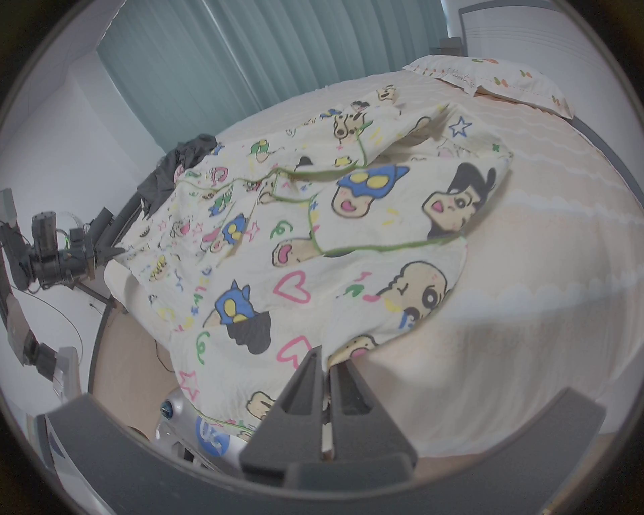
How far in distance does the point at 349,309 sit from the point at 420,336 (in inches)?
1.57

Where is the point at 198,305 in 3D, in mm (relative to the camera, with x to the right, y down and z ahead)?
(-105, 41, 126)

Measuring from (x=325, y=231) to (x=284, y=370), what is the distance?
3.55 inches

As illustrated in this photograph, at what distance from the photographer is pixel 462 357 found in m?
0.06

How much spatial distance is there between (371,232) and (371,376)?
8.1cm

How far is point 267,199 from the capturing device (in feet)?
0.51

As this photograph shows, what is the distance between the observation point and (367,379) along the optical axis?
7.5 centimetres

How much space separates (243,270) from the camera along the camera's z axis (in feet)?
0.42

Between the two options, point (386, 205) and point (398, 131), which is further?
point (398, 131)

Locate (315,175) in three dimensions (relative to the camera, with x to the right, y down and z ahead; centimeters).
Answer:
(-0.6, -8.4, 16.8)

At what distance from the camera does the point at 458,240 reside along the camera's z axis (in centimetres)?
9.0

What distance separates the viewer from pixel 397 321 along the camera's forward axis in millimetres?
72

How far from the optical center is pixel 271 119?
21.34 inches

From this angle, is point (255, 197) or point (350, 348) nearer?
point (350, 348)

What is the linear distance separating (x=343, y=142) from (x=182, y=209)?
0.29 m

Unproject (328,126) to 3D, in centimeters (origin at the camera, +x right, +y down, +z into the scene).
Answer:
(0.9, -16.0, 18.1)

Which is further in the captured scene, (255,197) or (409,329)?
(255,197)

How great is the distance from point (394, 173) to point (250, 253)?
0.12 m

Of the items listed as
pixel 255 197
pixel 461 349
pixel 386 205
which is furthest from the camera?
pixel 255 197

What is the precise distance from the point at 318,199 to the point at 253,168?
0.527ft

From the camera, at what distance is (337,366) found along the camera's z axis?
0.07 m

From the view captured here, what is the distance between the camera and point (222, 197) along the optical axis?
0.22 meters

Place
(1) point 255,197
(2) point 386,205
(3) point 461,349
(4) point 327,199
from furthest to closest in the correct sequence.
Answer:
(1) point 255,197
(4) point 327,199
(2) point 386,205
(3) point 461,349
